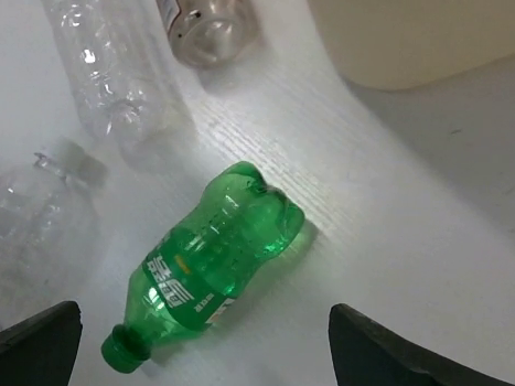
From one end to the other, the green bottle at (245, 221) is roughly 6.2 in.
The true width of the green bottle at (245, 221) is 2.2 in.
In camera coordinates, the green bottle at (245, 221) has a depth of 10.0 in.
